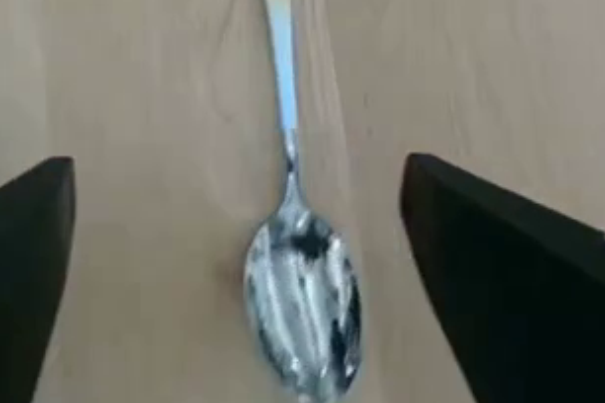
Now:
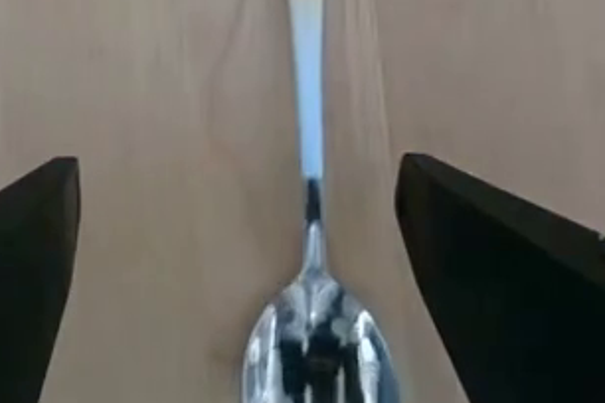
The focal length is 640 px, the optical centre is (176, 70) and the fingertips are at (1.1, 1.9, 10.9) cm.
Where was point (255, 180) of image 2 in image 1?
[245, 135]
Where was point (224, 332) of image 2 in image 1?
[224, 251]
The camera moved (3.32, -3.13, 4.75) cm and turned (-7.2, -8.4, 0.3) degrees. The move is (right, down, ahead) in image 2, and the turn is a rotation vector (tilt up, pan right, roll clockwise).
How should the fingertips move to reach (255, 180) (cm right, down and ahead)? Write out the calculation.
In image 1: (245, 135)
Lens distortion: small
Corrected for the turn = (245, 135) rotated by (7.2, 8.4, -0.3) degrees = (342, 54)
Shift in y = 54 - 180 = -126 px
Pixels from centre = 54 - 70 = -16 px
Depth = (focal length × move down - pixels from centre × move ahead) / shift = (640 × (-3.13) - (-16) × 4.75) / (-126) = (-2003.2 - (-76)) / (-126) = -1927.2 / (-126) = 15.3 cm
Right of the camera = (x - centre x) × depth / focal length = (255 - 176) × 15.3 / 640 = 1.9 cm
Down from the camera = (y - centre y) × depth / focal length = (180 - 70) × 15.3 / 640 = 2.6 cm
Offset = (right, down, depth) - fingertips = (1.9, 2.6, 15.3) - (1.1, 1.9, 10.9) = (0.8, 0.7, 4.4) cm
Between the fingers? no
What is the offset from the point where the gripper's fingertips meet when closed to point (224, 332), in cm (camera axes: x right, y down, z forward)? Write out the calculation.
In image 1: (224, 251)
Lens distortion: small
Corrected for the turn = (224, 251) rotated by (7.2, 8.4, -0.3) degrees = (318, 169)
Shift in y = 169 - 332 = -163 px
Pixels from centre = 169 - 70 = 99 px
Depth = (focal length × move down - pixels from centre × move ahead) / shift = (640 × (-3.13) - 99 × 4.75) / (-163) = (-2003.2 - 470.25) / (-163) = -2473.45 / (-163) = 15.2 cm
Right of the camera = (x - centre x) × depth / focal length = (224 - 176) × 15.2 / 640 = 1.1 cm
Down from the camera = (y - centre y) × depth / focal length = (332 - 70) × 15.2 / 640 = 6.2 cm
Offset = (right, down, depth) - fingertips = (1.1, 6.2, 15.2) - (1.1, 1.9, 10.9) = (0.0, 4.3, 4.3) cm
Between the fingers? no
